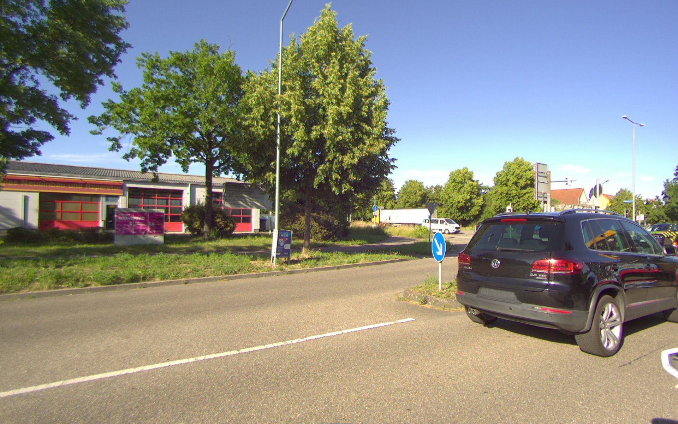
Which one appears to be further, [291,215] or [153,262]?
[291,215]

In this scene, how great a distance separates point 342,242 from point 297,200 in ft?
19.6

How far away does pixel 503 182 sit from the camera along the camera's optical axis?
6224cm

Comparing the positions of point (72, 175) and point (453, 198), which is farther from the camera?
point (453, 198)

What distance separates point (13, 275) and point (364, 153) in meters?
9.95

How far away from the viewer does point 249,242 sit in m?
18.2

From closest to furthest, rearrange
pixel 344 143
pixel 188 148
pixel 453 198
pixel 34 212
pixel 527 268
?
pixel 527 268
pixel 344 143
pixel 188 148
pixel 34 212
pixel 453 198

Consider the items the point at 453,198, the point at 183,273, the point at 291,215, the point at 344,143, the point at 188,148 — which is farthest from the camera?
the point at 453,198

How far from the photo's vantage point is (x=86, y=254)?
11560 millimetres

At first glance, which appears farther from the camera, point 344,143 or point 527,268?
point 344,143

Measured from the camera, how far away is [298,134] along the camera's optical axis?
38.6 ft

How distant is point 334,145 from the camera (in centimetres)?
1190

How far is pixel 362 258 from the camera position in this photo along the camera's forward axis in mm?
13644

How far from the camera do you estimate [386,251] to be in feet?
53.9

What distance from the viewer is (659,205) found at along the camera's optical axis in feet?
213

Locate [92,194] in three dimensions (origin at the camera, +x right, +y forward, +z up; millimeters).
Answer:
(-18631, 25975, 1428)

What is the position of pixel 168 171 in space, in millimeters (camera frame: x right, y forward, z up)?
(-17637, 35353, 4197)

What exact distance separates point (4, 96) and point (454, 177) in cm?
6843

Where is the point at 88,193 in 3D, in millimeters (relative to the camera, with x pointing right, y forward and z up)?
(-18803, 25873, 1540)

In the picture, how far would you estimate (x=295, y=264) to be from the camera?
11.7 meters

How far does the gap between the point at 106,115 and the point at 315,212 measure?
1205cm

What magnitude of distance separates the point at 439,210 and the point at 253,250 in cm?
6536

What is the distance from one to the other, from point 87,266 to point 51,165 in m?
25.9
